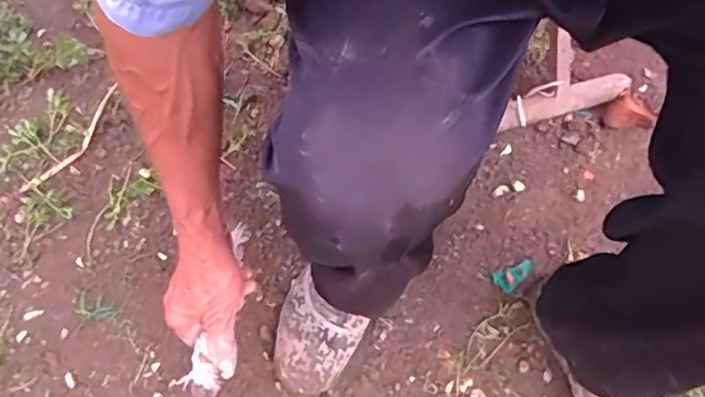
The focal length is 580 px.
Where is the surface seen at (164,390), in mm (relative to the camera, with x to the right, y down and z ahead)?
(-218, 223, 674)

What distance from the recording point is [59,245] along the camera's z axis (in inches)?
29.62

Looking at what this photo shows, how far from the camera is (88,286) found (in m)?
0.729

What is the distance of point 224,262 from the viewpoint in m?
0.529

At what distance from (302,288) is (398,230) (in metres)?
0.420

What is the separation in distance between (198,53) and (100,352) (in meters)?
0.445

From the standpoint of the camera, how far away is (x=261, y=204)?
30.18 inches

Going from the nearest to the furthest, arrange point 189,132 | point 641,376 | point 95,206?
point 189,132 → point 641,376 → point 95,206

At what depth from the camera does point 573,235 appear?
0.745m

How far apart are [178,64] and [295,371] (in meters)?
0.380

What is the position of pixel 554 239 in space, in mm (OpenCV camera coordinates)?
(260, 52, 746)

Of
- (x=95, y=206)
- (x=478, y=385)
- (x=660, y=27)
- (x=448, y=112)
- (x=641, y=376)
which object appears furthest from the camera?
(x=95, y=206)

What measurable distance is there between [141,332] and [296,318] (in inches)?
7.60

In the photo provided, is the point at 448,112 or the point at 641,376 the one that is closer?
the point at 448,112

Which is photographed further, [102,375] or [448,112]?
[102,375]

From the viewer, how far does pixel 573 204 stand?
761mm

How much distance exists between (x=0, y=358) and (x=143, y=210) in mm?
238

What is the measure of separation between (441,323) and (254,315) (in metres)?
0.228

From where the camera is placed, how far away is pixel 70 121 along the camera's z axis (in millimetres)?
817

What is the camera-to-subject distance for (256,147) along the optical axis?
2.598 feet

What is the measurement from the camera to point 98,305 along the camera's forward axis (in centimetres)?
70.9

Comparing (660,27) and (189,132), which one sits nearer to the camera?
(660,27)

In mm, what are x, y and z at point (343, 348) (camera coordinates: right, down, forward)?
(-10, 171, 663)
